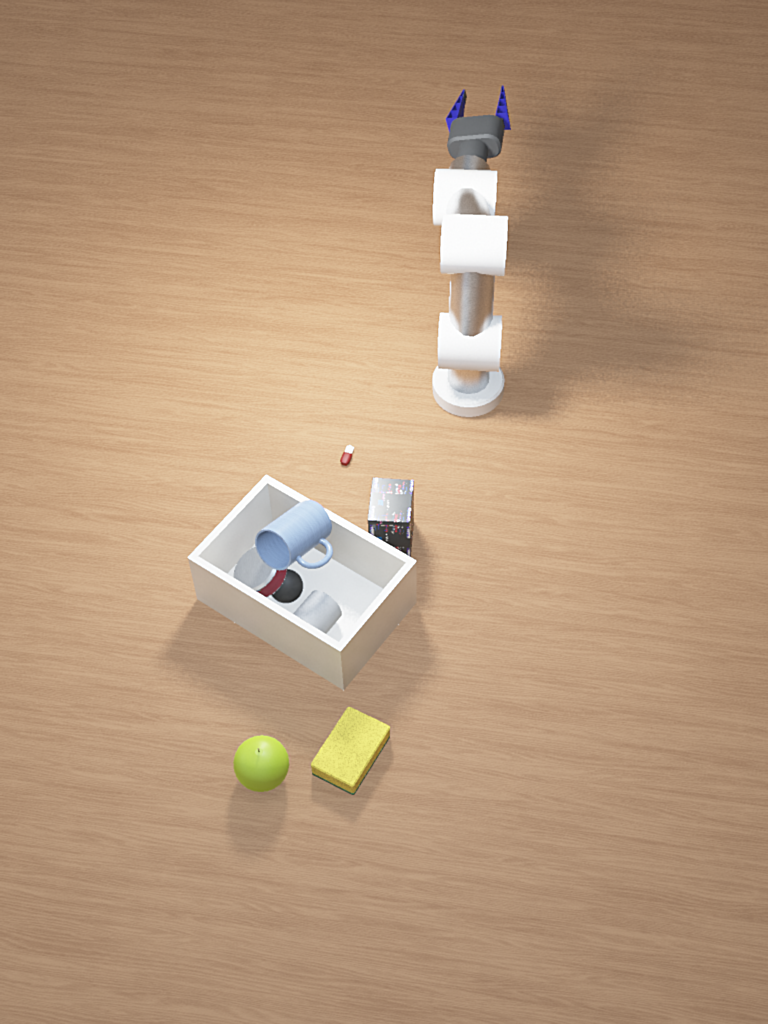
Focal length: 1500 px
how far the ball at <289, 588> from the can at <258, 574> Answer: 0.2 ft.
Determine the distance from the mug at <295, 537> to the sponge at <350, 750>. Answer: 1.1 ft.
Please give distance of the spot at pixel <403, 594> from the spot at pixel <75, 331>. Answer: 2.9 ft.
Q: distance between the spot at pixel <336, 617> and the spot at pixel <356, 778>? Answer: 0.9 ft.
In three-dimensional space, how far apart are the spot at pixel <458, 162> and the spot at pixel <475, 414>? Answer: 1.5 ft.
